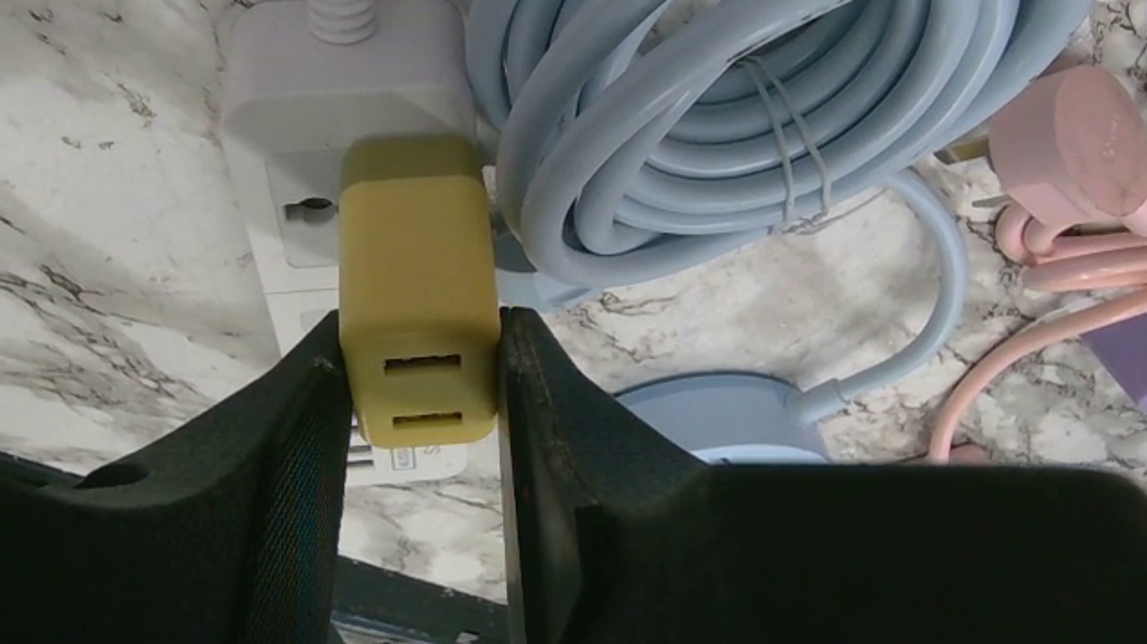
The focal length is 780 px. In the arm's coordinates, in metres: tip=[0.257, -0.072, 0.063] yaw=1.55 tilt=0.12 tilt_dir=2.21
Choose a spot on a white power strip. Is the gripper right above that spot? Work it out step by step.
White power strip: at (318, 96)
Going straight down, the gripper lands at: (412, 131)
Gap right in the picture ≈ -0.018 m
Gap up in the picture ≈ 0.035 m
Picture right, in the arm's axes = (cos(yaw), sin(yaw)) = (cos(1.55), sin(1.55)) = (0.021, 1.000)
Picture up, in the arm's axes = (-sin(yaw), cos(yaw)) = (-1.000, 0.021)
Move = gap right × picture right + gap up × picture up = -0.018 × (0.021, 1.000) + 0.035 × (-1.000, 0.021) = (-0.035, -0.017) m
New position = tip + move = (0.257, -0.072) + (-0.035, -0.017) = (0.222, -0.089) m
Length of the move = √((-0.035)² + (-0.017)²) = 0.039 m
Lined up (within 0.02 m)? 0.039 ≥ 0.02, so no
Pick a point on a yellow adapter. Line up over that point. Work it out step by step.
Yellow adapter: at (419, 323)
Going straight down, the gripper lands at: (412, 131)
Gap right in the picture ≈ -0.002 m
Gap up in the picture ≈ 0.021 m (measured in the arm's xy plane; from this camera angle, the point appears below the landing spot)
Picture right, in the arm's axes = (cos(yaw), sin(yaw)) = (cos(1.55), sin(1.55)) = (0.021, 1.000)
Picture up, in the arm's axes = (-sin(yaw), cos(yaw)) = (-1.000, 0.021)
Move = gap right × picture right + gap up × picture up = -0.002 × (0.021, 1.000) + 0.021 × (-1.000, 0.021) = (-0.021, -0.002) m
New position = tip + move = (0.257, -0.072) + (-0.021, -0.002) = (0.236, -0.074) m
Length of the move = √((-0.021)² + (-0.002)²) = 0.021 m
Already lined up (within 0.02 m)? 0.021 ≥ 0.02, so no
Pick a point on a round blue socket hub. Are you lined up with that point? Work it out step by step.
Round blue socket hub: at (722, 414)
Going straight down, the gripper lands at: (412, 131)
Gap right in the picture ≈ 0.100 m
Gap up in the picture ≈ -0.118 m
Picture right, in the arm's axes = (cos(yaw), sin(yaw)) = (cos(1.55), sin(1.55)) = (0.021, 1.000)
Picture up, in the arm's axes = (-sin(yaw), cos(yaw)) = (-1.000, 0.021)
Move = gap right × picture right + gap up × picture up = 0.100 × (0.021, 1.000) + (-0.118) × (-1.000, 0.021) = (0.120, 0.098) m
New position = tip + move = (0.257, -0.072) + (0.120, 0.098) = (0.377, 0.026) m
Length of the move = √(0.120² + 0.098²) = 0.155 m
Lined up (within 0.02 m)? 0.155 ≥ 0.02, so no
